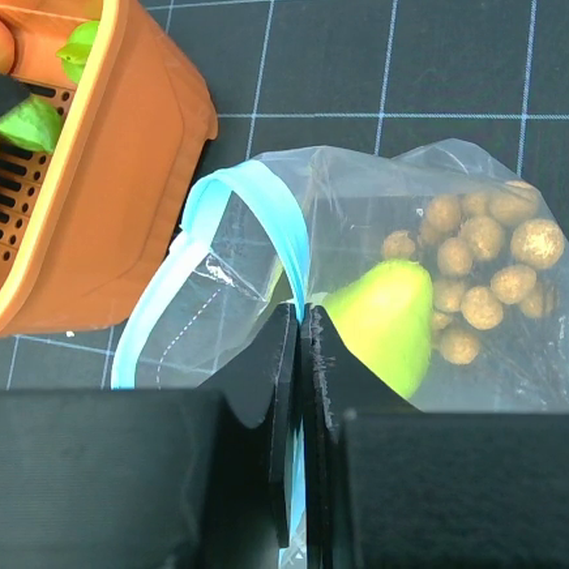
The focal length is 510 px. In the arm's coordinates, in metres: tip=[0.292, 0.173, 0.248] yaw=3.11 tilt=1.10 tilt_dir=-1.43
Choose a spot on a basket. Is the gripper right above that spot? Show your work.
Basket: at (67, 249)
Going straight down, the gripper lands at: (410, 342)
Offset right in the picture ≈ -0.179 m
Offset up in the picture ≈ 0.049 m
Picture right, in the arm's axes = (cos(yaw), sin(yaw)) = (cos(3.11), sin(3.11)) = (-1.000, 0.032)
Picture up, in the arm's axes = (-sin(yaw), cos(yaw)) = (-0.032, -1.000)
Move = offset right * picture right + offset up * picture up = -0.179 * (-1.000, 0.032) + 0.049 * (-0.032, -1.000) = (0.177, -0.055) m
New position = tip + move = (0.292, 0.173) + (0.177, -0.055) = (0.469, 0.118) m
Length of the move = sqrt(0.177^2 + (-0.055)^2) = 0.185 m
Lined up (within 0.02 m)? 0.185 >= 0.02, so no
